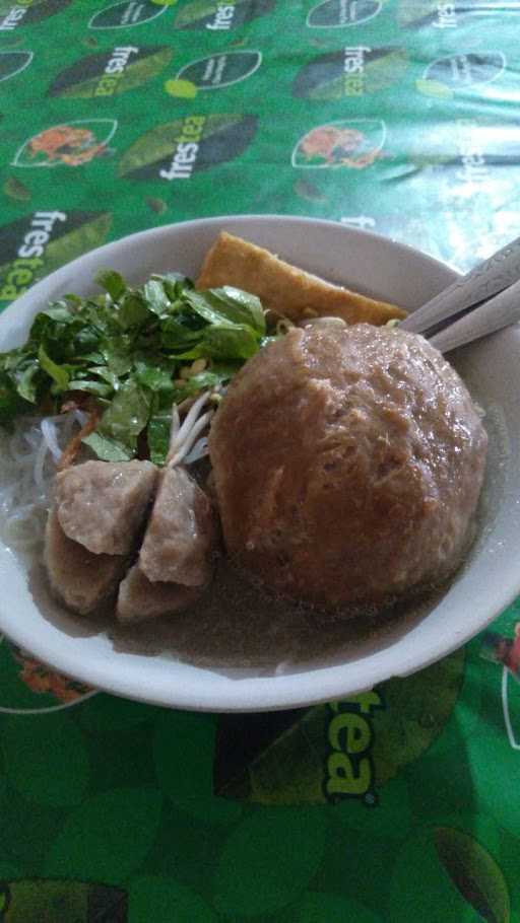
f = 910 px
1. How far into the scene is the fried tofu, counting from the camera?
362 millimetres.
2. Does the sliced small meatball at pixel [179, 533] appear closer to the camera than the green celery leaf at pixel [126, 414] in this picture? Return a boolean.
True
3. How far from the camera would you say the large brown meatball at pixel [347, 466] is?
260 millimetres.
4. The fried tofu at pixel [285, 284] is how far from the large brown meatball at pixel [347, 466]?
125 millimetres.
